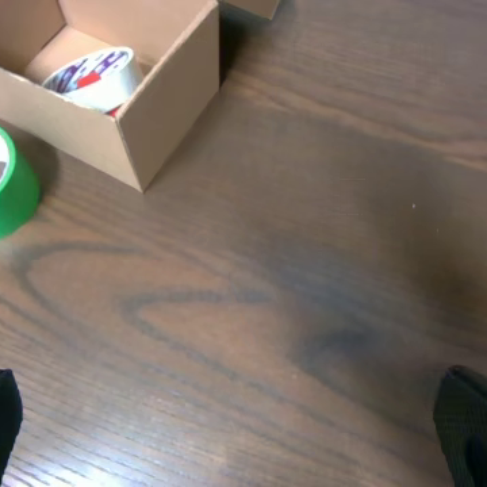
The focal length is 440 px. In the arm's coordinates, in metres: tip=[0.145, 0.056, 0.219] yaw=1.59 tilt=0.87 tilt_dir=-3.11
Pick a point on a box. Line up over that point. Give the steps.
Box: pixel (2, 41)
Where the gripper would land: (228, 433)
Offset right in the picture ≈ -0.208 m
Offset up in the picture ≈ 0.324 m
Picture right, in the arm's axes = (cos(yaw), sin(yaw)) = (cos(1.59), sin(1.59)) = (-0.019, 1.000)
Picture up, in the arm's axes = (-sin(yaw), cos(yaw)) = (-1.000, -0.019)
Move = offset right × picture right + offset up × picture up = -0.208 × (-0.019, 1.000) + 0.324 × (-1.000, -0.019) = (-0.320, -0.214) m
New position = tip + move = (0.145, 0.056) + (-0.320, -0.214) = (-0.175, -0.158) m
Length of the move = √((-0.320)² + (-0.214)²) = 0.385 m
Already lined up (within 0.02 m)? 0.385 ≥ 0.02, so no
